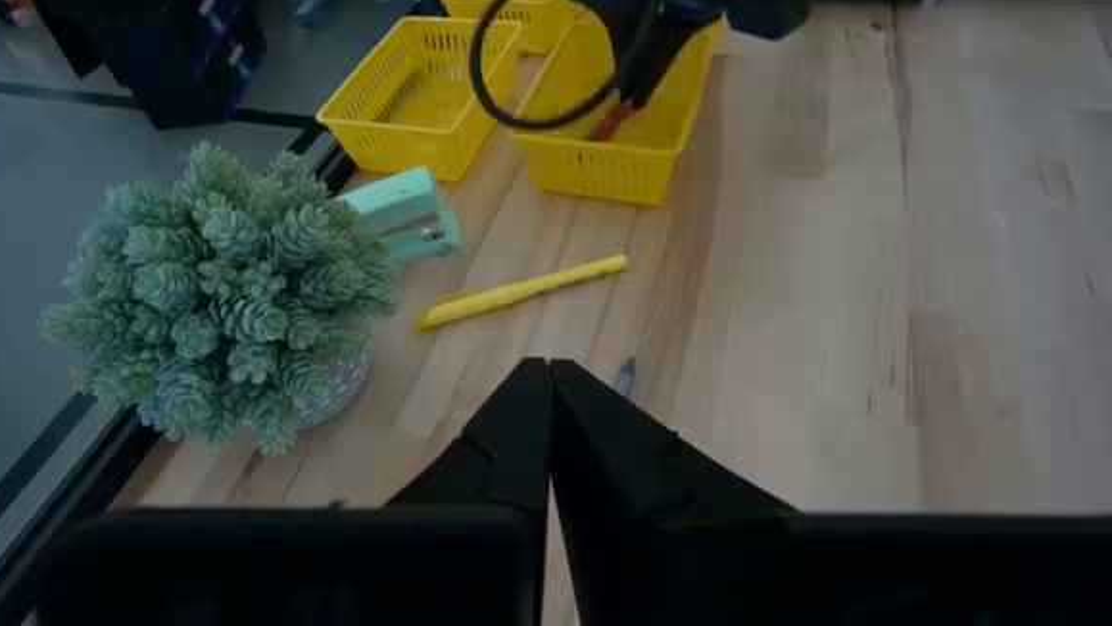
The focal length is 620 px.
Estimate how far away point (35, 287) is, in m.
1.713
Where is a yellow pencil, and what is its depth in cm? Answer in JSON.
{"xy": [469, 302], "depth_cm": 37.7}
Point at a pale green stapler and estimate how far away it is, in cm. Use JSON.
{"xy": [402, 202], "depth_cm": 38.7}
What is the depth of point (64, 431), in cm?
137.9
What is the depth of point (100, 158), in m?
2.100
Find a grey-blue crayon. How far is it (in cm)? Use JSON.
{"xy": [627, 373], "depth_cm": 33.8}
